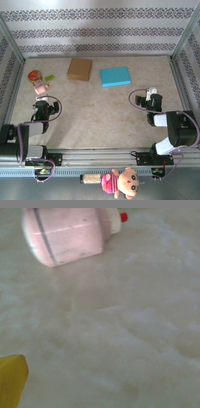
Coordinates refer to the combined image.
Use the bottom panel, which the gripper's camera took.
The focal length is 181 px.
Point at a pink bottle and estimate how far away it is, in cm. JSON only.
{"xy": [67, 226], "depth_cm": 14.4}
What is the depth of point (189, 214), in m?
0.23
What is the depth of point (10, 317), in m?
0.16
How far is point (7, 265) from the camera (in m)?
0.19
